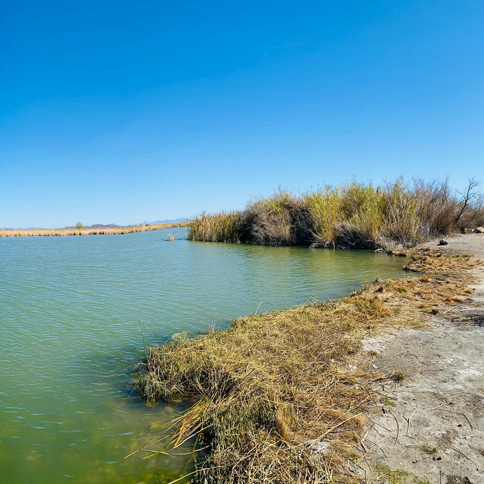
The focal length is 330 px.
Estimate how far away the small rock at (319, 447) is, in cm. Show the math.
Edge pixels: (308, 447), (330, 445)
True size: about 17.0 cm
Apparent size = sqrt((330 - 308)^2 + (447 - 445)^2) = 22 px
Depth = focal length * true size / apparent size = 330 * 17.0 / 22 = 255.0 cm
